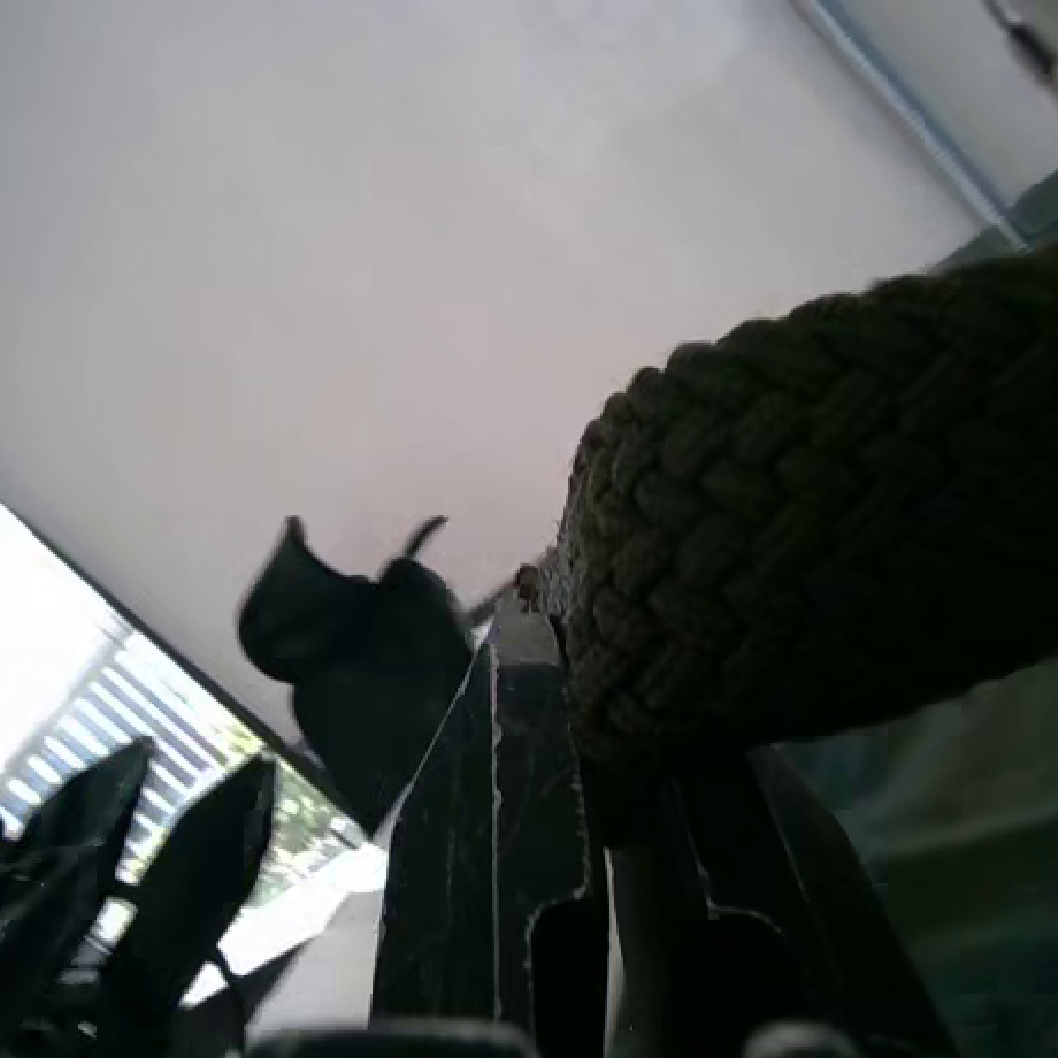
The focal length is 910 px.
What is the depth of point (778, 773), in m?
0.069
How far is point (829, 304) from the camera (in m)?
0.069
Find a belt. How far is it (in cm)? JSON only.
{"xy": [888, 541], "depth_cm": 6.2}
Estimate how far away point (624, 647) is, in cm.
6.8
